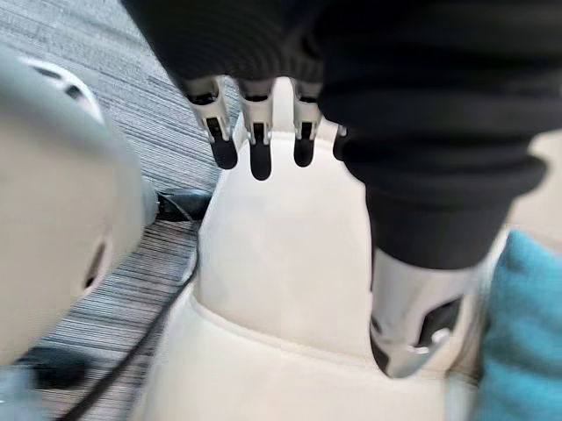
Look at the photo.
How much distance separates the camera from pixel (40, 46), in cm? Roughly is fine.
48cm
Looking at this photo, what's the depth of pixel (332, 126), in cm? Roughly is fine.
25cm
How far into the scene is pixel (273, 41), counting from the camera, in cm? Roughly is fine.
6cm
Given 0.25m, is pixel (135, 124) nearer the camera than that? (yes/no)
No
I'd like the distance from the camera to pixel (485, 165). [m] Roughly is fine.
0.05m
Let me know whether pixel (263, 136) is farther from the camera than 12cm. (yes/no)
Yes
